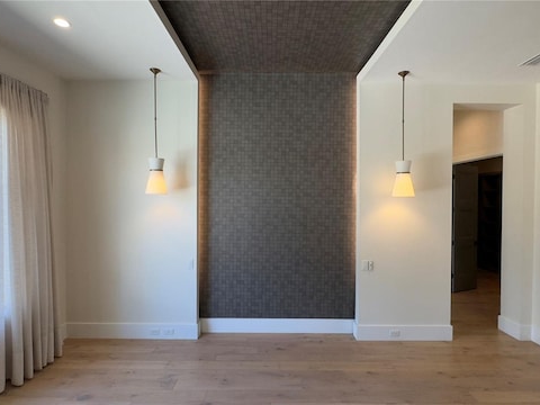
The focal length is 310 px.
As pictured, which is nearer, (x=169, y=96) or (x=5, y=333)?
(x=5, y=333)

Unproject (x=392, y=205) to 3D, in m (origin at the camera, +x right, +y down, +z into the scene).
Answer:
(1.29, 0.03, 3.27)

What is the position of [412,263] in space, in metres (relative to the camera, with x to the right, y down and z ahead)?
(1.50, 0.65, 3.26)

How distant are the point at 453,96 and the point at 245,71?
2210 millimetres

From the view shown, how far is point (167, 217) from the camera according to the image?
3274 mm

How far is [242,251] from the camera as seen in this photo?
11.1ft

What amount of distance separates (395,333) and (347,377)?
971mm

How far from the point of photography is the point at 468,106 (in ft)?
10.9

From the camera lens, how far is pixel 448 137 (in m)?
3.26

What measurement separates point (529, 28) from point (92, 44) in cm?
324

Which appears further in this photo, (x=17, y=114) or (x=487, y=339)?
(x=487, y=339)

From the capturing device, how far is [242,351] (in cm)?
300

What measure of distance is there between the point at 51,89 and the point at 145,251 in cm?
186

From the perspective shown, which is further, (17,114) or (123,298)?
(123,298)

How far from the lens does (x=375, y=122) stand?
10.7 ft

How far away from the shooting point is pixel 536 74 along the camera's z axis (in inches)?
117

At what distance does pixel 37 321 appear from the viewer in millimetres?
2634

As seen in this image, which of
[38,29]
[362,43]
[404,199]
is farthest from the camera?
[404,199]

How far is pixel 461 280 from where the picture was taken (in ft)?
16.6

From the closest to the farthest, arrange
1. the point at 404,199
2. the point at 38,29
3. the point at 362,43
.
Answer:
1. the point at 38,29
2. the point at 362,43
3. the point at 404,199

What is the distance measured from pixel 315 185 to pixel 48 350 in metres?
2.95

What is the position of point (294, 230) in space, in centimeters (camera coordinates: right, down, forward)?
(26, 30, 338)

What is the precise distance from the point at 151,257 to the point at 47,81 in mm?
1994
